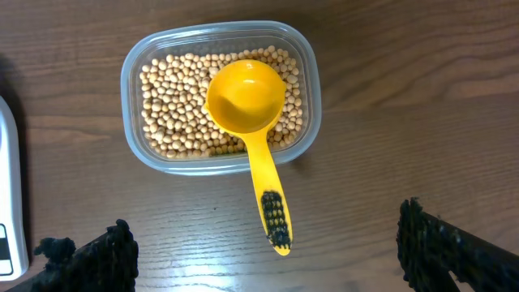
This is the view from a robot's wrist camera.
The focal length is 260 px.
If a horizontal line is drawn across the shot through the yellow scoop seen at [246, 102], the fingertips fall below it.
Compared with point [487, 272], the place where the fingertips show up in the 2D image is higher.
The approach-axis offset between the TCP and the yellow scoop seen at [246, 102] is 14.8 cm.
